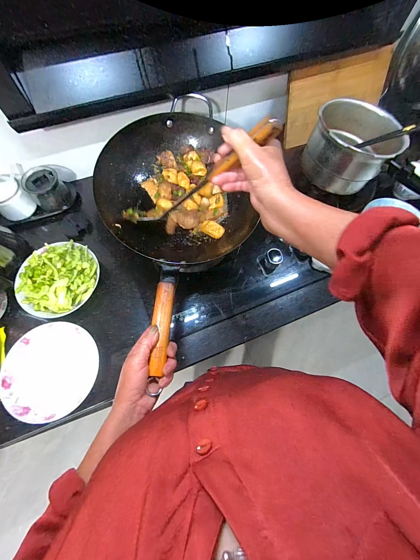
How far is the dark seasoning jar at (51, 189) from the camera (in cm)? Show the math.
Edges: (30, 169), (66, 208)
Physical size ~ 13.3 cm
Apparent size = sqrt((66 - 30)**2 + (208 - 169)**2) = 53 px
Focal length ~ 240 px
Distance from the camera = focal length * physical size / apparent size = 240 * 13.3 / 53 = 60.2 cm
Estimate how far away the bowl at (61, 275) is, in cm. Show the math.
Edges: (14, 281), (98, 281)
Physical size ~ 18.1 cm
Apparent size = 98 - 14 = 84 px
Distance from the camera = focal length * physical size / apparent size = 240 * 18.1 / 84 = 51.7 cm
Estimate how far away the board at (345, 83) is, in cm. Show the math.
Edges: (284, 147), (393, 45)
Physical size ~ 42.6 cm
Apparent size = sqrt((393 - 284)**2 + (147 - 45)**2) = 149 px
Distance from the camera = focal length * physical size / apparent size = 240 * 42.6 / 149 = 68.6 cm
